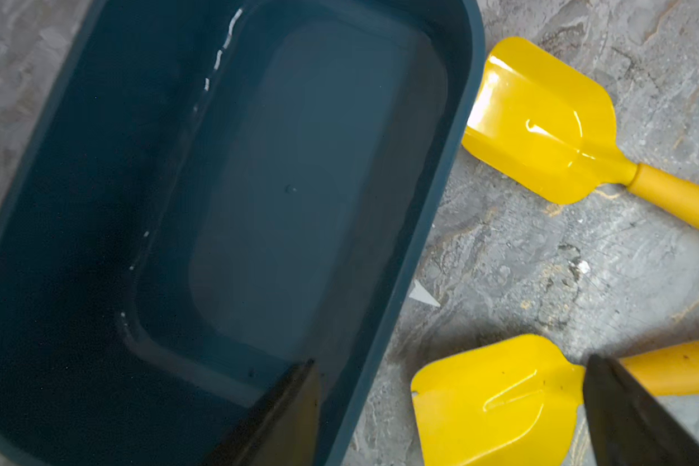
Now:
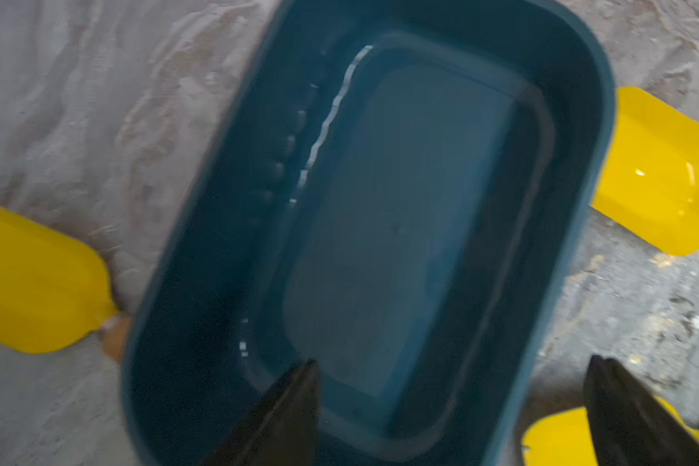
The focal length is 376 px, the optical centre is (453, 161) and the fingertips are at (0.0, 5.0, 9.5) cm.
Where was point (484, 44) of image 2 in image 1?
out of view
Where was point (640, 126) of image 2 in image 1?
[530, 79]
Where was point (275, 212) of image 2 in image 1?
[153, 176]
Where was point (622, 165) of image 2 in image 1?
[513, 119]
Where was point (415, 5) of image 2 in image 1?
out of view
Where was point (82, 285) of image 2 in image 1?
out of view
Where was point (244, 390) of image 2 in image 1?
[124, 361]
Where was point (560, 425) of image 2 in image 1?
[447, 369]
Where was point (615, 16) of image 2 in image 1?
out of view
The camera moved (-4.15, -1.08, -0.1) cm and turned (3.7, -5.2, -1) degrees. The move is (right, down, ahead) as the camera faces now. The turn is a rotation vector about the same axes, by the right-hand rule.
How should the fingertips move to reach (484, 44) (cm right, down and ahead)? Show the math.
Match in image 1: out of view, so can't triangulate
Depth ≈ 22.0 cm
Right of the camera ≈ 1.8 cm
Down from the camera ≈ -6.4 cm
Offset = (right, down, depth) - fingertips = (1.8, -6.4, 22.0) - (0.0, 5.0, 9.5) = (1.8, -11.4, 12.5) cm
Is that point where the fingertips would close? no
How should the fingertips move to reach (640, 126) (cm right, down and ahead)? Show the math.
Match in image 1: (530, 79)
Lens distortion: small
Without the rotation = (530, 79) rotated by (-3.7, 5.2, 1) degrees = (566, 104)
Disparity in x = 566 - 640 = -74 px
Pixels from centre = 566 - 453 = 113 px
Depth = (focal length · move right - pixels from centre · move ahead) / disparity = (376 · (-4.15) - 113 · (-0.1)) / (-74) = (-1560.4 - (-11.3)) / (-74) = -1549.1 / (-74) = 20.9 cm
Right of the camera = (x - centre x) · depth / focal length = (640 - 453) · 20.9 / 376 = 10.4 cm
Down from the camera = (y - centre y) · depth / focal length = (126 - 161) · 20.9 / 376 = -1.9 cm
Offset = (right, down, depth) - fingertips = (10.4, -1.9, 20.9) - (0.0, 5.0, 9.5) = (10.4, -6.9, 11.4) cm
Is that point where the fingertips would close? no
